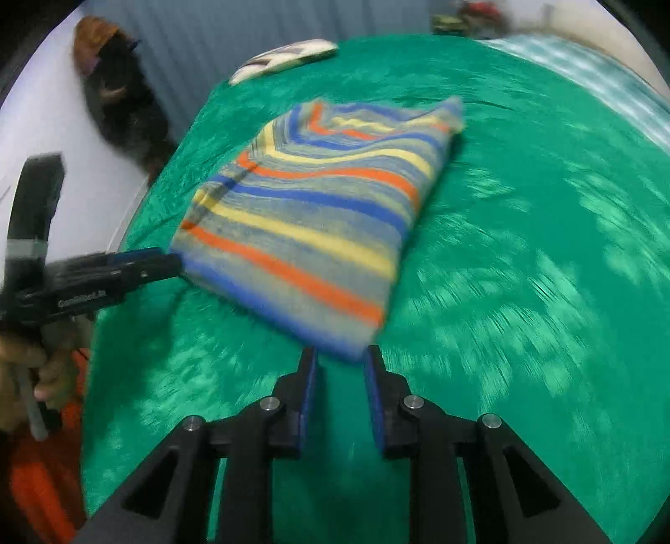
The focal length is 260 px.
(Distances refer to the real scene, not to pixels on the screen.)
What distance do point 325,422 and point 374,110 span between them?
10.05 inches

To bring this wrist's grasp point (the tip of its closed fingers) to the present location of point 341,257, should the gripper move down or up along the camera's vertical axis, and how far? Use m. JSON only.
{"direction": "up", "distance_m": 0.049}

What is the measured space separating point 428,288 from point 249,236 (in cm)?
10.3

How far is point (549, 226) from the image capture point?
0.383 ft

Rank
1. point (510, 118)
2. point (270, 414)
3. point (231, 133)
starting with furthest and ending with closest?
point (231, 133), point (510, 118), point (270, 414)

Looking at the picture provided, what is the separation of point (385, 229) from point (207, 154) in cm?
27.6

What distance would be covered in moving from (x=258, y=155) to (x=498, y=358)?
0.218 m

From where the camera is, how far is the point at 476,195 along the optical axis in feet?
0.465

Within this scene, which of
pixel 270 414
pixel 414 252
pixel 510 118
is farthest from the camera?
pixel 510 118

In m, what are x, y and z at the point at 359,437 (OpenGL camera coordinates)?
(0.010, -0.067, -0.097)

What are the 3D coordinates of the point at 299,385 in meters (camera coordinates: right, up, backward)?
(-0.013, -0.035, -0.084)

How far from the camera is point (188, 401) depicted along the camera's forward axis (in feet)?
0.390

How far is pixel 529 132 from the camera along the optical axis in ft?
0.539

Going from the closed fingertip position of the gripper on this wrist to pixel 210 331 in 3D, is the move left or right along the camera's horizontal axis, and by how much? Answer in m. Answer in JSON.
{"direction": "left", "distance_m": 0.077}

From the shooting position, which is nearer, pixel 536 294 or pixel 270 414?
pixel 270 414

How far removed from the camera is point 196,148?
30.2 cm

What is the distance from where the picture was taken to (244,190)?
0.545 ft

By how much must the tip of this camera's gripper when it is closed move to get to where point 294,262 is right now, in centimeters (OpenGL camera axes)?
(-2.2, 4.7, 0.0)

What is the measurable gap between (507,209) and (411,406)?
133 mm

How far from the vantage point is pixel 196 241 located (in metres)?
0.156

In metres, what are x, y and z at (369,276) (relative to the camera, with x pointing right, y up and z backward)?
(0.016, 0.003, -0.121)

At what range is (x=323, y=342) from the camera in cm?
11.7

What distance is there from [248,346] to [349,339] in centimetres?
5.6

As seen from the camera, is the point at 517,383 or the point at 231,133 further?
the point at 231,133

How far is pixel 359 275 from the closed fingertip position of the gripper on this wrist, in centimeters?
4.2

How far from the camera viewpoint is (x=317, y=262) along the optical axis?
0.415 ft

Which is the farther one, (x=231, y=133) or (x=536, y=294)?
(x=231, y=133)
